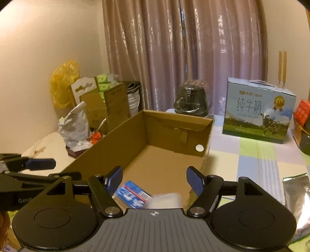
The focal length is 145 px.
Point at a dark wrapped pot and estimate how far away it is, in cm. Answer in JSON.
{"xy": [191, 103], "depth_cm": 46.4}
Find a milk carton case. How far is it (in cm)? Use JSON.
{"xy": [257, 113], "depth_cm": 40.9}
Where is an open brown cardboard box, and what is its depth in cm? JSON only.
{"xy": [120, 147], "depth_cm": 36.5}
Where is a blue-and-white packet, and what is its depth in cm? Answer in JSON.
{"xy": [132, 195], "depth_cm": 28.2}
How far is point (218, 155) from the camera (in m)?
0.415
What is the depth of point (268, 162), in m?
0.346
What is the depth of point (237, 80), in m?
0.442
